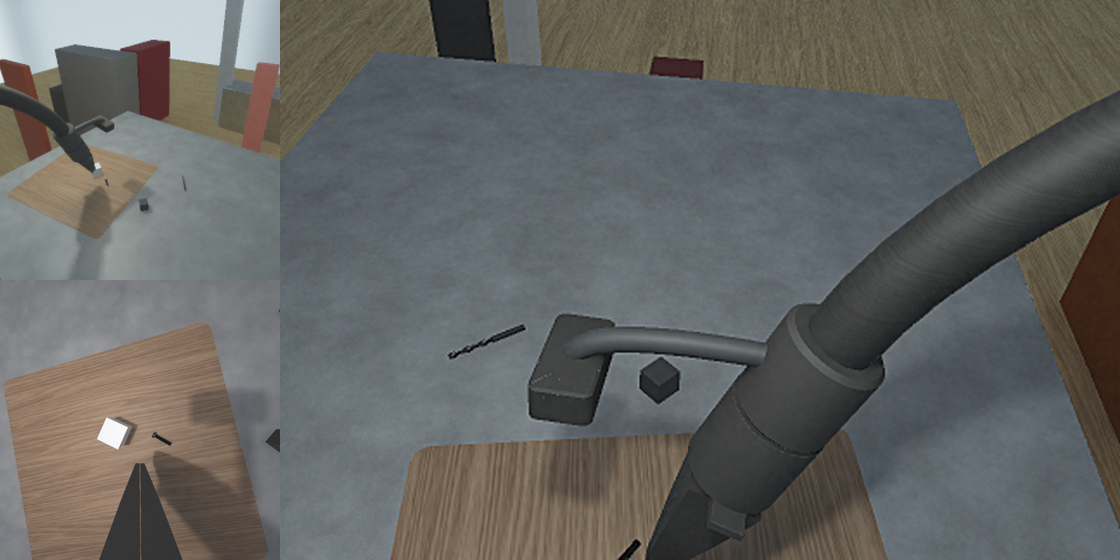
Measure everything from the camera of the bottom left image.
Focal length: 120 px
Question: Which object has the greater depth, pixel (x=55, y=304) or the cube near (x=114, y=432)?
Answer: pixel (x=55, y=304)

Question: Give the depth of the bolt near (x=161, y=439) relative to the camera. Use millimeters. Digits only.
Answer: 193

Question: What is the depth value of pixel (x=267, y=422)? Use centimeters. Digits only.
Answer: 18.3

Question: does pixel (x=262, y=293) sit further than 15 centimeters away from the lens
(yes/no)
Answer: Yes.

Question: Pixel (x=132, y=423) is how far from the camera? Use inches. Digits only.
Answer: 8.1

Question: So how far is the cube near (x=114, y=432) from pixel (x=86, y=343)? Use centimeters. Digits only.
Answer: 17.3

